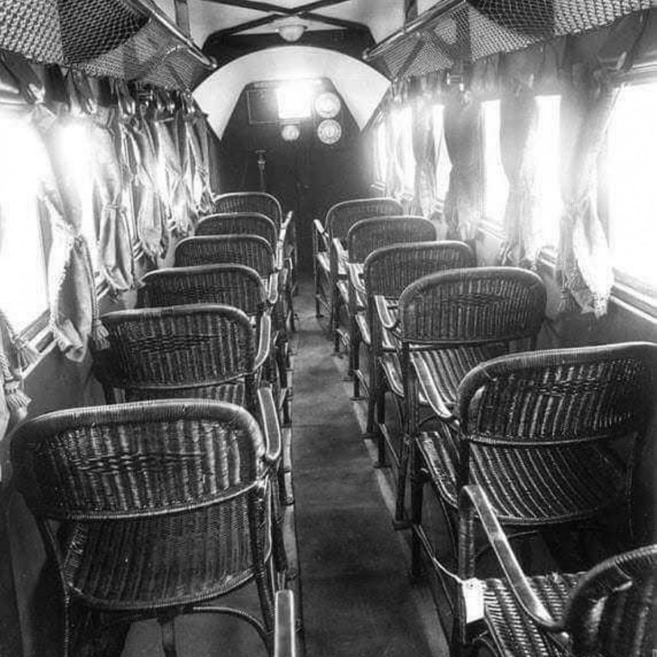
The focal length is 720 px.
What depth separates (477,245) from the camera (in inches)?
177

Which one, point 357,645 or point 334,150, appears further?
point 334,150

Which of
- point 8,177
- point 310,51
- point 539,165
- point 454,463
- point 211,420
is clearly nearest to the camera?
point 211,420

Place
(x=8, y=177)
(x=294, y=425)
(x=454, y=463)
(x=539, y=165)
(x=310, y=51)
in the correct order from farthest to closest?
(x=310, y=51), (x=294, y=425), (x=539, y=165), (x=8, y=177), (x=454, y=463)

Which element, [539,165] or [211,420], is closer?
[211,420]

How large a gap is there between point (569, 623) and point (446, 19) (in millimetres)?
2916

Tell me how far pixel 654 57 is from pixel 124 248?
8.06 ft

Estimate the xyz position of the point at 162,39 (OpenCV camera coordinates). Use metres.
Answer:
(-0.84, -1.47, 3.68)

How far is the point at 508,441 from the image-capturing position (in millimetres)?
1848

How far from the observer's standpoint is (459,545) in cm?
182

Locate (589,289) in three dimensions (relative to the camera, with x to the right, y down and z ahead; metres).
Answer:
(0.94, -0.14, 2.61)

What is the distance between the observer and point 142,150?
14.8ft

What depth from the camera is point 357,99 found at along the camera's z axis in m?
8.06

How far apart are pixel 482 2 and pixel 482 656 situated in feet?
7.71

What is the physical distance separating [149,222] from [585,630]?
12.8ft

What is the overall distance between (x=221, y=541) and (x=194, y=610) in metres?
0.18

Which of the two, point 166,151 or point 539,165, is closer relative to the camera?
point 539,165

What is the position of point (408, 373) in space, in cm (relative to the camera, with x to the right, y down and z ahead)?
(30, 17, 268)

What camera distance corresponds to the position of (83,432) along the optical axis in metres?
1.55

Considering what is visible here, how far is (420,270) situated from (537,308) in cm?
79

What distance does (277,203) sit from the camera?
6371 mm

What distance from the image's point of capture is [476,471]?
218 centimetres

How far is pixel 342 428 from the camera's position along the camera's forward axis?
13.2 feet
